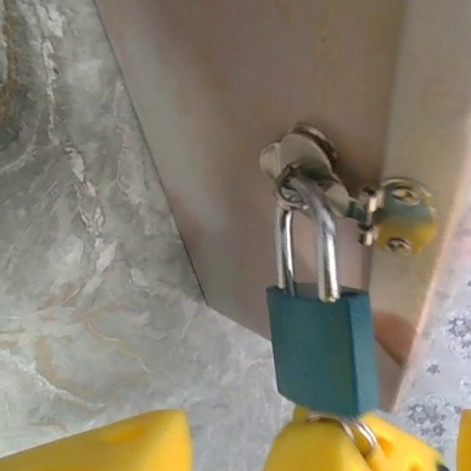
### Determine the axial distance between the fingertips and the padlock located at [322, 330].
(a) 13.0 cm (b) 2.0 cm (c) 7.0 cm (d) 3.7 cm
b

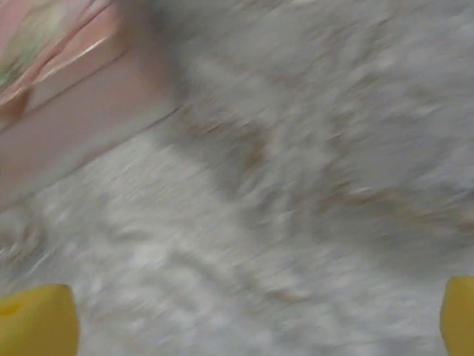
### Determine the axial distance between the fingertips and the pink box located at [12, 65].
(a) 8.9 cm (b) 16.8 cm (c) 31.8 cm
b

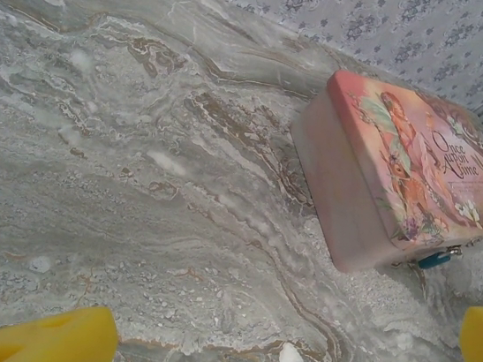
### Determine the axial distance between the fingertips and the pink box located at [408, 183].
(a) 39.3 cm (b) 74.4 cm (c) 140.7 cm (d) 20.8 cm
d

